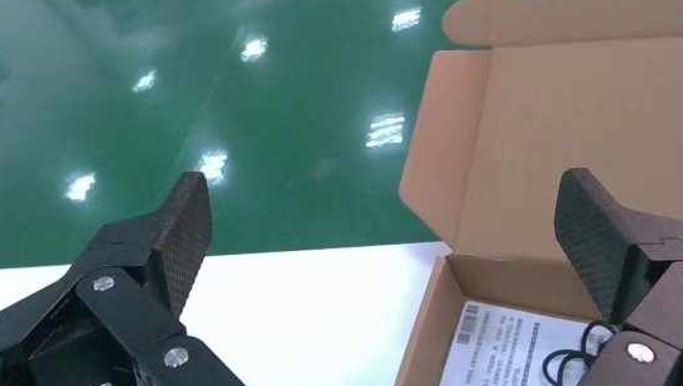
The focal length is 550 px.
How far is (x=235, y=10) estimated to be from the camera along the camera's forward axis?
2.763m

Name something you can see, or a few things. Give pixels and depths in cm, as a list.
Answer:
- sheet (514,353): 36.3 cm

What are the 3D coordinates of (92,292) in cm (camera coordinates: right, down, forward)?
(-4.4, 1.7, 9.8)

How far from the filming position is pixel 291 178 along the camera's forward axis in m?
1.867

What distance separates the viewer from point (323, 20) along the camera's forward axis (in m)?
2.390

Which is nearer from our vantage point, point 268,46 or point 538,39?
point 538,39

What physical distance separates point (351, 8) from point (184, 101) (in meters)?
0.839

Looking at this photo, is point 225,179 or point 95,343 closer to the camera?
point 95,343

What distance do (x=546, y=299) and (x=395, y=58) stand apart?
1.778m

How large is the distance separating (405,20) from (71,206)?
154.1cm

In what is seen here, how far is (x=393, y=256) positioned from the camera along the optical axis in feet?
1.474

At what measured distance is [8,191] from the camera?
2.492 meters

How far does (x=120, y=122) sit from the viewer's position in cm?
250.8

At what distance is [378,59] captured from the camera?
2076mm

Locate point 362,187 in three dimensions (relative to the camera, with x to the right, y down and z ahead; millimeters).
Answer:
(67, -20, 1723)

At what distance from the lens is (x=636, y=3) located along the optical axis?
349 mm

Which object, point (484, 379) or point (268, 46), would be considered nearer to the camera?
point (484, 379)

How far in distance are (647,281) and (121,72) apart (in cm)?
301.7
